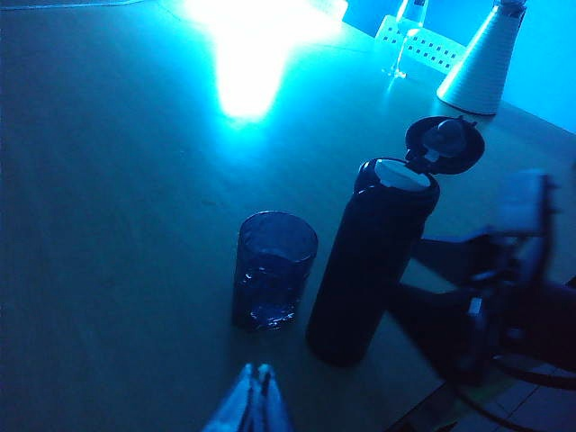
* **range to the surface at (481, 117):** 108.8 centimetres
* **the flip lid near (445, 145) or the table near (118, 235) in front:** The flip lid
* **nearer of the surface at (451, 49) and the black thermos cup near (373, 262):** The black thermos cup near (373, 262)
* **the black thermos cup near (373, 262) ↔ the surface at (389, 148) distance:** 54.7 centimetres
